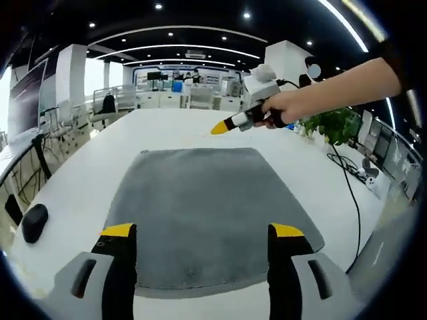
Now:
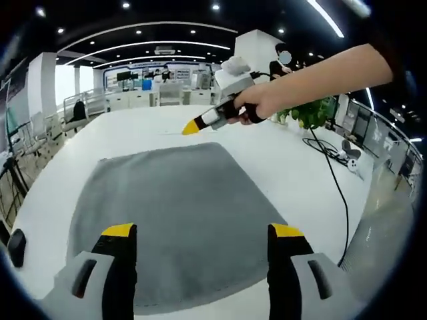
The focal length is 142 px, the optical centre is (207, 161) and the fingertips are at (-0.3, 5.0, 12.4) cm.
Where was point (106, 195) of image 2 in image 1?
[149, 183]
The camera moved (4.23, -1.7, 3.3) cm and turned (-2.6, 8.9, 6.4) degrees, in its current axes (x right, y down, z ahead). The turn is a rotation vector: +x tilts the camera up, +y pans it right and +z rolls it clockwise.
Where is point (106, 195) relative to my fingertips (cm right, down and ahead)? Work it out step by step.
Match in image 1: (149, 183)
Lens distortion: too large to triangulate
Depth ≈ 21.6 cm
Right of the camera ≈ -19.6 cm
Down from the camera ≈ 6.4 cm
From the fingertips = (right, down, depth) - fingertips = (-19.6, 6.4, 21.6) - (-0.3, 5.0, 12.4) = (-19.3, 1.4, 9.2) cm
Between the fingers? no
